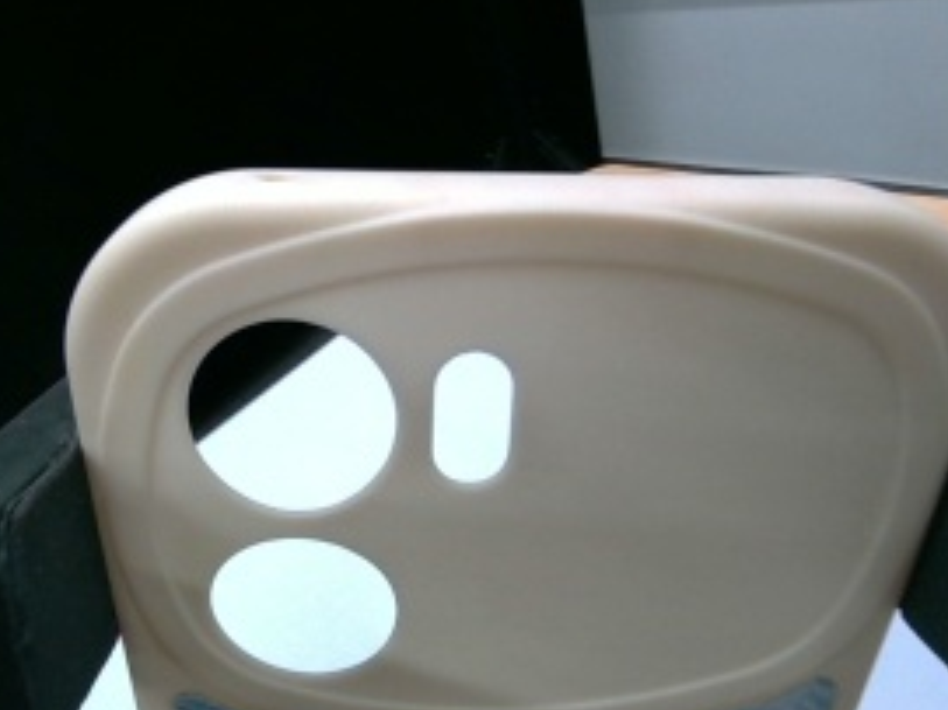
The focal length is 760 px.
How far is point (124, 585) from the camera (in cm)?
7.4
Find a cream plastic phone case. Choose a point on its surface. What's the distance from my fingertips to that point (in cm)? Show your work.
Where the fingertips would meet: at (488, 375), depth ≈ 11.2 cm
Cream plastic phone case: at (645, 582), depth ≈ 7.4 cm
Ahead = object depth - fingertip depth = 7.4 - 11.2 = -3.8 cm
Right of the fingertips ≈ 1.3 cm
Down from the fingertips ≈ 1.8 cm
Straight-line distance = √(ahead² + right² + down²) = √((-3.8)² + 1.3² + 1.8²) = 4.4 cm
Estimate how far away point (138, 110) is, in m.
1.117
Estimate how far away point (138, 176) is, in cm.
113.6
